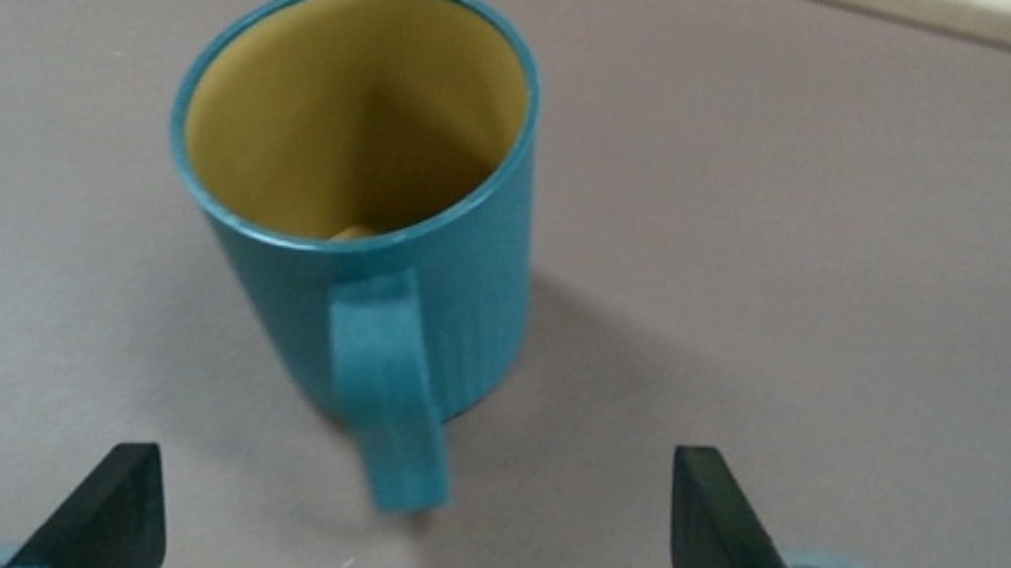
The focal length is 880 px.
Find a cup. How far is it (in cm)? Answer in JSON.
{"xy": [357, 121], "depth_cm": 25.0}
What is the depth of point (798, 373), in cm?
25.1
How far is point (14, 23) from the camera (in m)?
0.373
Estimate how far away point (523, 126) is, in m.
0.187
